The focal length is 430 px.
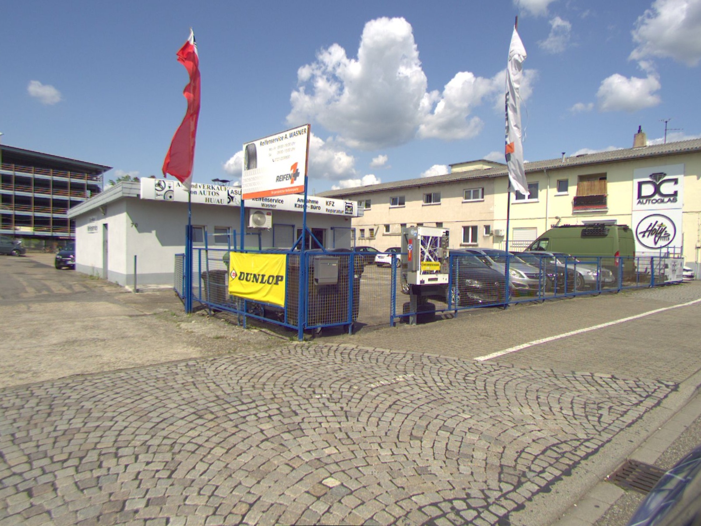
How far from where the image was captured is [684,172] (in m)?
26.1

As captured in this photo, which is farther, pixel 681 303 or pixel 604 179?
pixel 604 179

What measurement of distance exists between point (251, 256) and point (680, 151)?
2876cm

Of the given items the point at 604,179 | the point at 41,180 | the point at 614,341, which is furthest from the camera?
the point at 41,180

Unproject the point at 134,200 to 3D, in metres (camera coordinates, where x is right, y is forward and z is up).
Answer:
(-6.86, 13.48, 1.89)

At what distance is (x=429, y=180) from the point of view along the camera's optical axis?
39123 millimetres

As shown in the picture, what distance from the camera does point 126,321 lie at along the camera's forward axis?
26.8 ft

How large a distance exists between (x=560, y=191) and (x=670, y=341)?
2636 centimetres

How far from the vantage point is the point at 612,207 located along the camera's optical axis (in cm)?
2886

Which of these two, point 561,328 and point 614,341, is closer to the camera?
point 614,341

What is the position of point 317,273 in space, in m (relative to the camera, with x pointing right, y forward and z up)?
(-0.50, 6.62, -0.16)

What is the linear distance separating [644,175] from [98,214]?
1184 inches

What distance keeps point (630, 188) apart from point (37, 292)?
3141 cm

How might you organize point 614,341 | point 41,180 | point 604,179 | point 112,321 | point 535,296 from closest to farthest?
point 614,341 → point 112,321 → point 535,296 → point 604,179 → point 41,180

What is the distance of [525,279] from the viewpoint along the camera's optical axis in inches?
528

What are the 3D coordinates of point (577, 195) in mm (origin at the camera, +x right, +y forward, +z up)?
(15363, 30215, 4420)

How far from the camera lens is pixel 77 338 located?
648 cm

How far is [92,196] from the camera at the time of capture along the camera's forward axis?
15398 millimetres

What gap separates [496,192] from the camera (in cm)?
3550

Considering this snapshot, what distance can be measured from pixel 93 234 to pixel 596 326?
1695cm

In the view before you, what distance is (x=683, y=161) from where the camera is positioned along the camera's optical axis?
85.7 ft

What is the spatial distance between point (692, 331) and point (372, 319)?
19.4 feet

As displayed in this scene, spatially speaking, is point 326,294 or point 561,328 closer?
point 326,294
